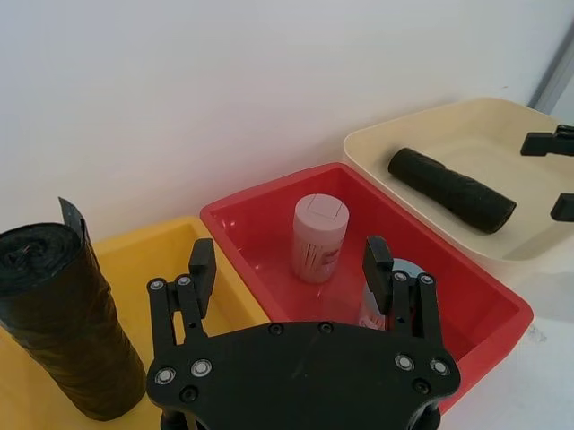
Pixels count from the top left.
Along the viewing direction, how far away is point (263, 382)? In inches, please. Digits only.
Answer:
3.9
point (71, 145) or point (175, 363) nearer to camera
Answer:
point (175, 363)
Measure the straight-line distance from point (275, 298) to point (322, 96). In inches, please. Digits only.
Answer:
9.7
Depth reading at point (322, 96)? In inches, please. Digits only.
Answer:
16.9
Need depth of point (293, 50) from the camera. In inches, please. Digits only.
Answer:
14.6
